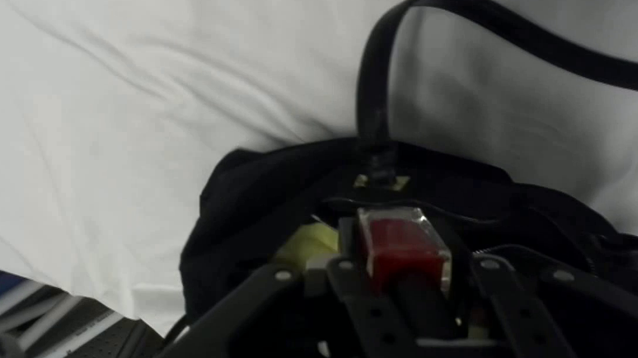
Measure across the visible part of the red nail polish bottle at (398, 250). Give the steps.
Actual span: about 2.6 cm
Endpoints: (367, 253), (447, 247)
Span in the image = sqrt((447 - 367)^2 + (253 - 247)^2) = 80 px
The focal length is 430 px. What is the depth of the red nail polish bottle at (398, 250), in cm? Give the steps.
Depth = focal length * actual span / span in the image = 430 * 2.6 / 80 = 14.0 cm
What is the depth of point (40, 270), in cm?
51.6
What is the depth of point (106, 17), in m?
0.323
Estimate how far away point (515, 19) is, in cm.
25.2
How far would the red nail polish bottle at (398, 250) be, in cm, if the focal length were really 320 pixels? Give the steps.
Depth = focal length * actual span / span in the image = 320 * 2.6 / 80 = 10.4 cm
